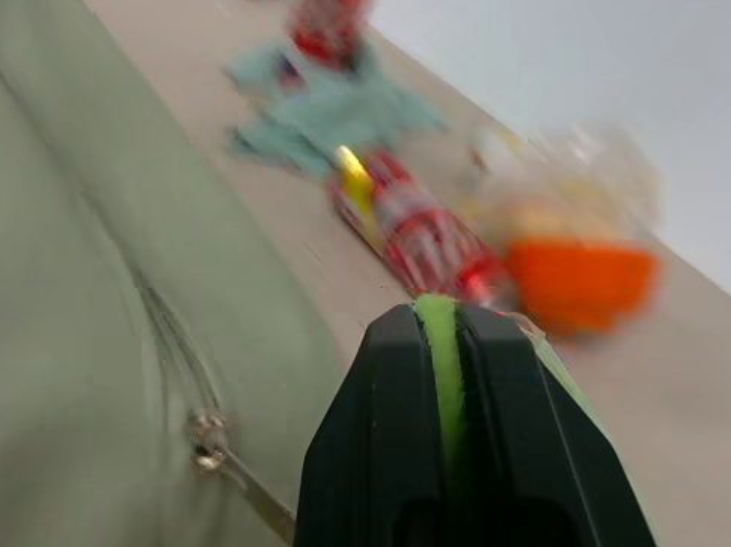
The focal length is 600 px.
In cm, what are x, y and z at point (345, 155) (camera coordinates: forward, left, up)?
(40.7, 1.3, 8.1)

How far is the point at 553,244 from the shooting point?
1.180 ft

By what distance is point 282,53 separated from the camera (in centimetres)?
48.7

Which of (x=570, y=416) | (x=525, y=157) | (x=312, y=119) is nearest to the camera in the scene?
(x=570, y=416)

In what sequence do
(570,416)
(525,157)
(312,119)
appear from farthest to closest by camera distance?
(312,119)
(525,157)
(570,416)

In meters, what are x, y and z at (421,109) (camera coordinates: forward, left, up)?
(0.611, -0.058, 0.170)

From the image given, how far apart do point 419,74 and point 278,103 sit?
0.267 m

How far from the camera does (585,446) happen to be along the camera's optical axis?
0.064 meters

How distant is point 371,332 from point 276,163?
390 millimetres

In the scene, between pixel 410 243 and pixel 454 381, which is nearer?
pixel 454 381

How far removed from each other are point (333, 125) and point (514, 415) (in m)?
0.422

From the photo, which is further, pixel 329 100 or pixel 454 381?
pixel 329 100

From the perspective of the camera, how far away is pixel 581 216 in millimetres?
350

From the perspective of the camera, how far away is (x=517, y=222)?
35.2 cm

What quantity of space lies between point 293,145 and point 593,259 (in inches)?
9.37

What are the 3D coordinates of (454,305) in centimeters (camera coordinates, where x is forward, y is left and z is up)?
(8.9, -1.3, -0.5)

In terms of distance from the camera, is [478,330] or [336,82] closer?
[478,330]

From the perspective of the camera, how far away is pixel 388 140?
488 millimetres

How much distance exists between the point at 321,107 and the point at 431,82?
25.3cm

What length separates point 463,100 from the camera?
0.670m

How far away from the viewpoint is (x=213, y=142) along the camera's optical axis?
0.455 m

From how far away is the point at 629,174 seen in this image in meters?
0.347

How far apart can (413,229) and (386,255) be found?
0.026m
